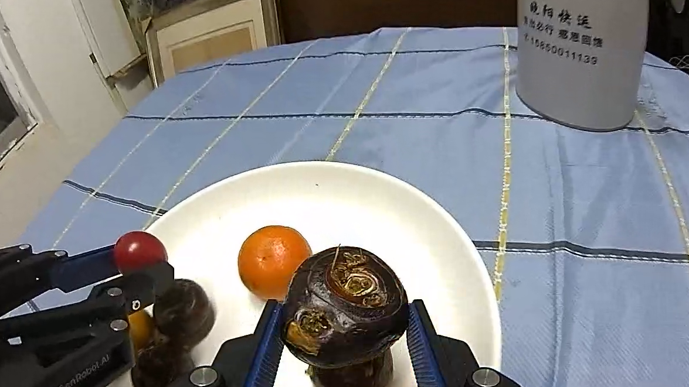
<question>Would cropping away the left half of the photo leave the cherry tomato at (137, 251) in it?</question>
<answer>No.</answer>
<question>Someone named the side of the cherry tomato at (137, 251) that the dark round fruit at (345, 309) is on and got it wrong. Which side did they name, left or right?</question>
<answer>Left.</answer>
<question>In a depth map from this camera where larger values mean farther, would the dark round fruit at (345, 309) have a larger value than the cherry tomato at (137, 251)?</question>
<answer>No.</answer>
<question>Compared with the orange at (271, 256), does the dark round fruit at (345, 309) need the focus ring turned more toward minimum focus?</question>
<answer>Yes.</answer>
